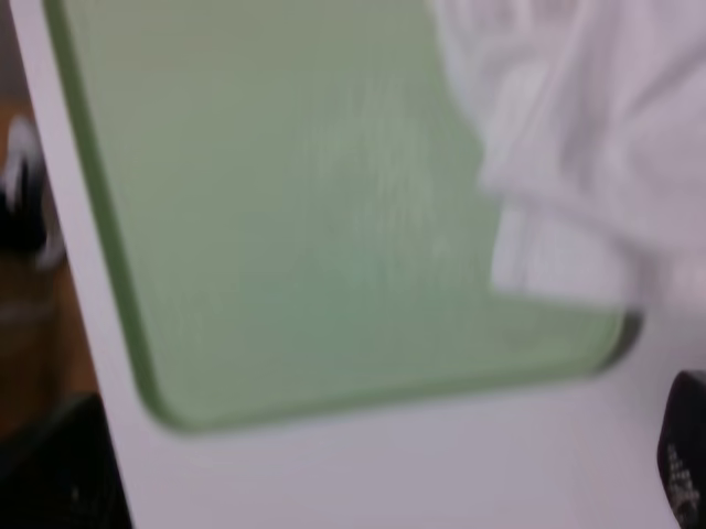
In 3D, how far are the fingertips from the pale green tray at pixel (x=280, y=154)? Measure in centimetres. Leave out the unit. 23.4
